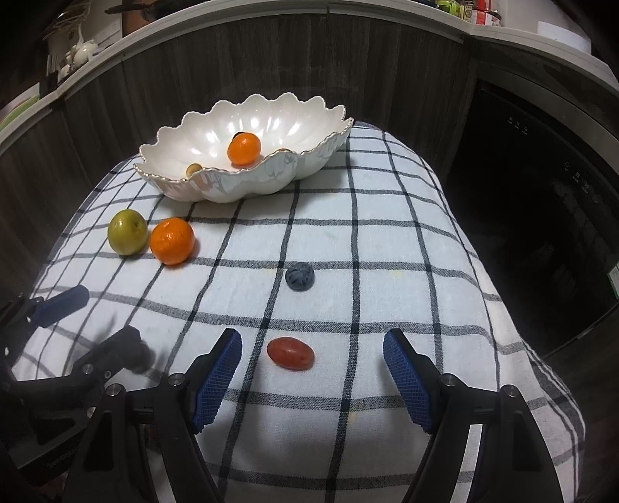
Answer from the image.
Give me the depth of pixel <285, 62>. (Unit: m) 0.43 meters.
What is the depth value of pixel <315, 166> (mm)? 232 millimeters.
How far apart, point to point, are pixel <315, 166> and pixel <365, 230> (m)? 0.08 meters.
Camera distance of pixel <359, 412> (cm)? 12 centimeters.
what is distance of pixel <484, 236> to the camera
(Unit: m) 0.49 meters.
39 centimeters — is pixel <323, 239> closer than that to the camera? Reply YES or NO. YES.
